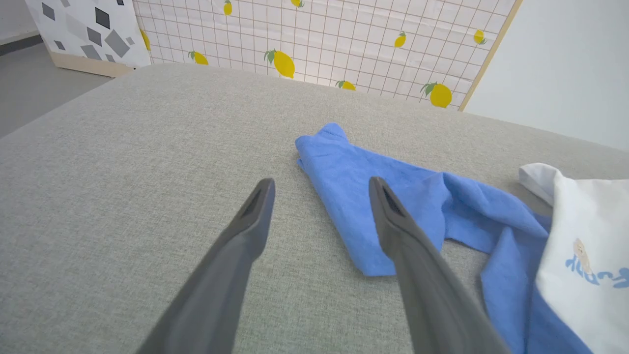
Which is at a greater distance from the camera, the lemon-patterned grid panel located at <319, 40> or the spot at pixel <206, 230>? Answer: the lemon-patterned grid panel located at <319, 40>
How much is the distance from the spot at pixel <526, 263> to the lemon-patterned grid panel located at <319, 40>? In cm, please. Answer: roughly 84.2 centimetres
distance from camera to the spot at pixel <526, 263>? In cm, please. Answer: roughly 17.8 centimetres
